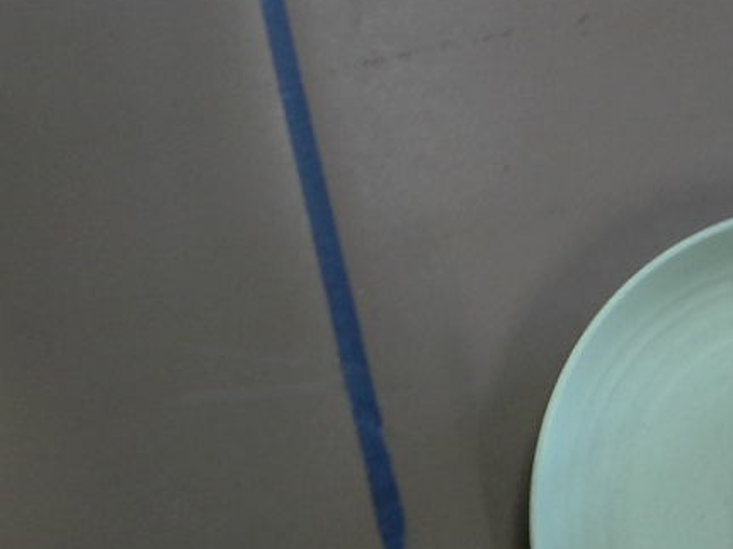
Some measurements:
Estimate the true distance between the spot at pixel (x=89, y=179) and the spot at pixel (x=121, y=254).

~3.4 centimeters

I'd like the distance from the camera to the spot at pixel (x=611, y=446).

~27.6 centimeters

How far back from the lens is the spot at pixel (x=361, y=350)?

~29.6 centimeters

